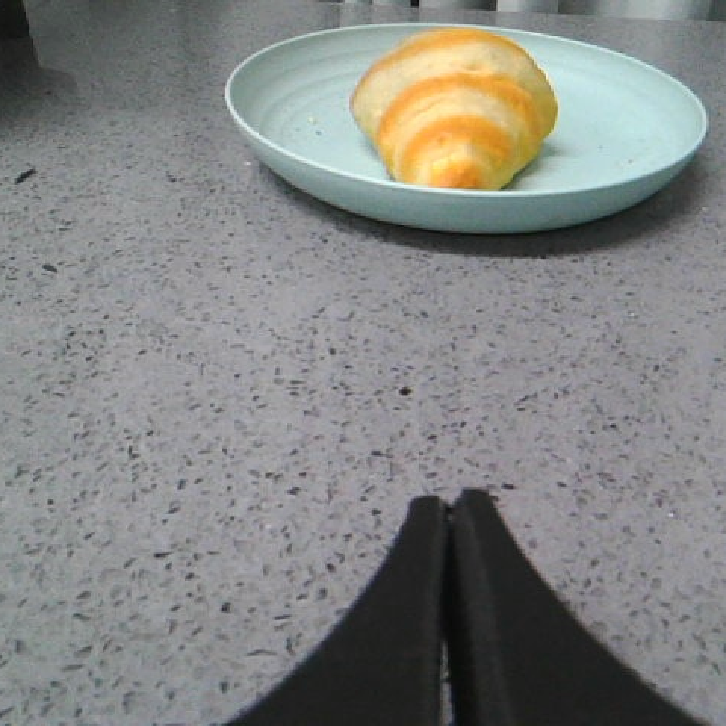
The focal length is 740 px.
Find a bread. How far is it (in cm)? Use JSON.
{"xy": [454, 106], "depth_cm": 27.5}
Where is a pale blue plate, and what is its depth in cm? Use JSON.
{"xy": [631, 124], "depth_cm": 35.4}
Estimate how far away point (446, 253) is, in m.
0.27
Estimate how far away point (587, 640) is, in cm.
7.5
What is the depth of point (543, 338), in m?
0.23
